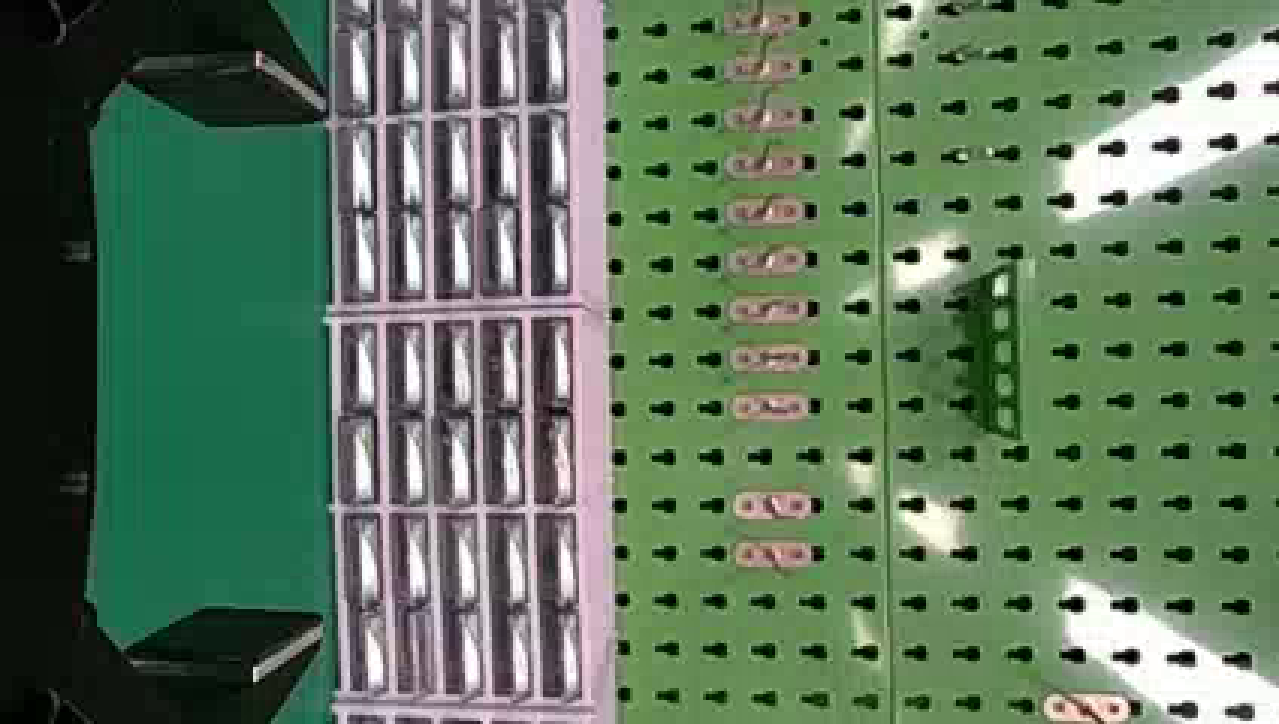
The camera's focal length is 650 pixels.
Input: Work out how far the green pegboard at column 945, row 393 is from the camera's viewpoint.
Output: 64.5 cm.
